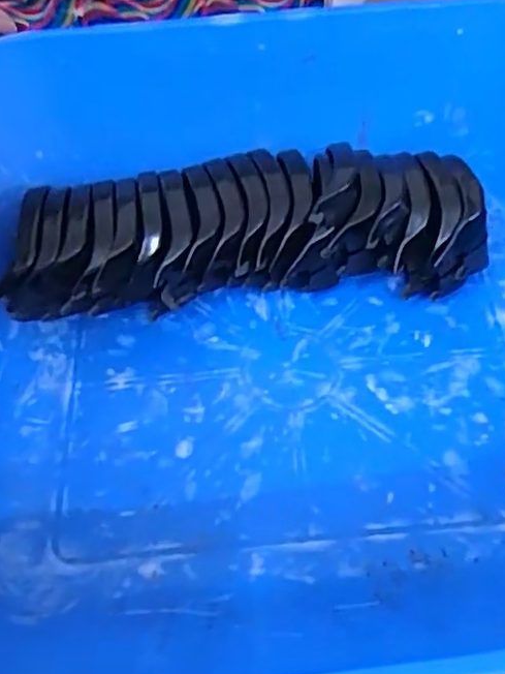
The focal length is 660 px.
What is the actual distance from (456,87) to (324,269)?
212 millimetres

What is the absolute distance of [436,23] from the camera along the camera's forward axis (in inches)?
22.35

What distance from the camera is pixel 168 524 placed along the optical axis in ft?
1.587

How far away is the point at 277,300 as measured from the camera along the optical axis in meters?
0.590

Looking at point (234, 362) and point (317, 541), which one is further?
point (234, 362)

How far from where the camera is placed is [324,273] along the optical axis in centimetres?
56.8

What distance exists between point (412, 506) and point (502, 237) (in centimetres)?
28.5

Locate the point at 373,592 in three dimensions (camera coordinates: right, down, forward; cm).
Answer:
(8.1, 17.0, 42.9)

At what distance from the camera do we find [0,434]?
52.6 cm

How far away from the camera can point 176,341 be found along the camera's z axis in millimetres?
576

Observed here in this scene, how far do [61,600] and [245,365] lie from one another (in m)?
0.222

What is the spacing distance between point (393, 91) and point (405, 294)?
0.623ft

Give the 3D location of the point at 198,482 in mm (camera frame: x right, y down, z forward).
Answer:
(-39, 110, 498)

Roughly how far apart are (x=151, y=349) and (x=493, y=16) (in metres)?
0.408

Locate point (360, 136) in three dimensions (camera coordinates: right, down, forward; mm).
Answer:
(105, -189, 624)

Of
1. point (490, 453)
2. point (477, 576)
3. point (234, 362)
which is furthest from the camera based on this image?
point (234, 362)

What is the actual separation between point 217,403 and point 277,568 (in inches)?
5.50

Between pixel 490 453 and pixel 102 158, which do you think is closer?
pixel 490 453

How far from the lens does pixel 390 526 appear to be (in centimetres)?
46.4

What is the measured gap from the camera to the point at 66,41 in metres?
0.593

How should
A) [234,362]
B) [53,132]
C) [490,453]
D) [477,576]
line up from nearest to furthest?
1. [477,576]
2. [490,453]
3. [234,362]
4. [53,132]

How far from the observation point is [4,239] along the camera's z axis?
596 millimetres

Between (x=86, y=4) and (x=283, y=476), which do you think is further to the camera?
(x=86, y=4)
